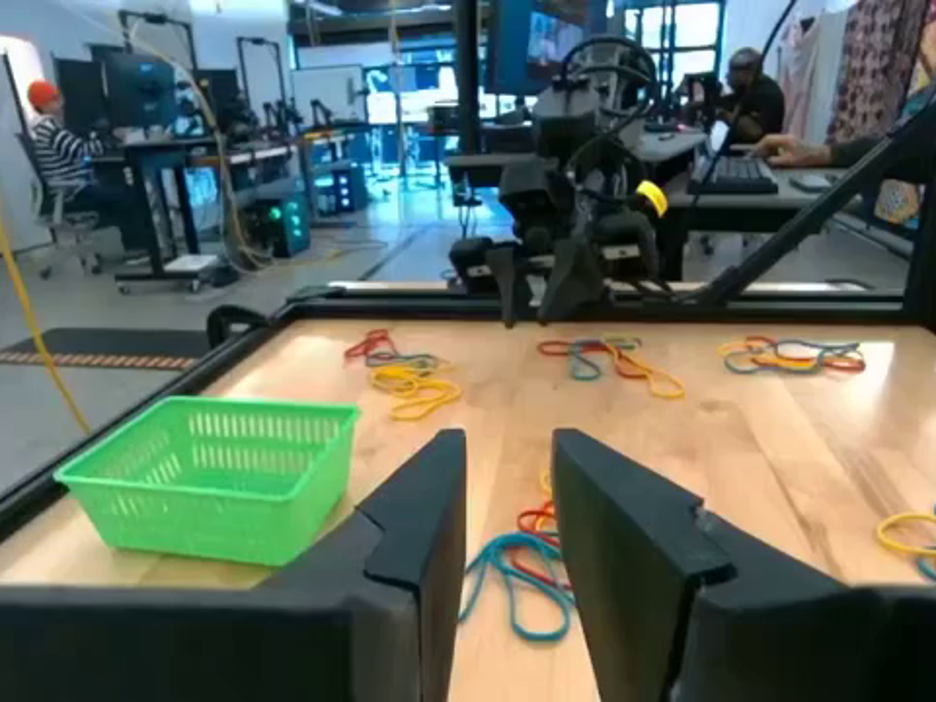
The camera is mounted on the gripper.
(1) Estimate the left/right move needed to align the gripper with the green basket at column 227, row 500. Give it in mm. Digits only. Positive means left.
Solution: +132
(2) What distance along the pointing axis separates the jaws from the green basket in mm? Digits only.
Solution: 192
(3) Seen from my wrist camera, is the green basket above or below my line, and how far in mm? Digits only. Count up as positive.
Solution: -130
